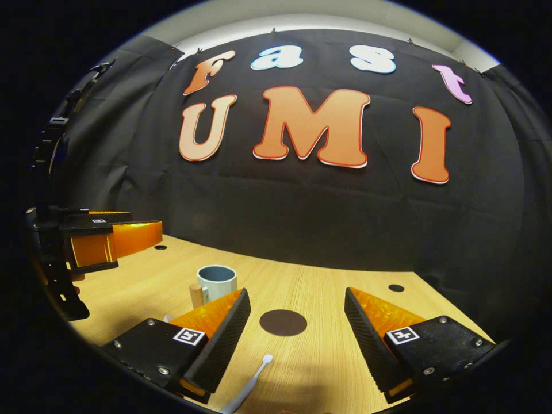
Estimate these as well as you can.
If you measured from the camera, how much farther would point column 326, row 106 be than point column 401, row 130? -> 6.5 centimeters.
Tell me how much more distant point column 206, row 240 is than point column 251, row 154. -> 10.5 centimeters.
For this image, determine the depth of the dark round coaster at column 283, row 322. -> 26.2 centimeters.
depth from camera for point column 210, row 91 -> 62.8 centimeters.
